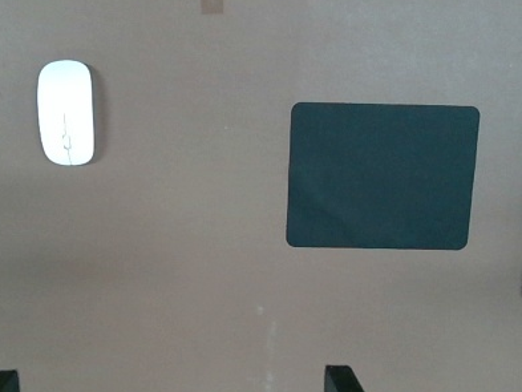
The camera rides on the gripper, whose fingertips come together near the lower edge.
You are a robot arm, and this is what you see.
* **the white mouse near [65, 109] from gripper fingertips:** 442 mm
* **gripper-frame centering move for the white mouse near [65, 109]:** 144 mm to the left / 106 mm up
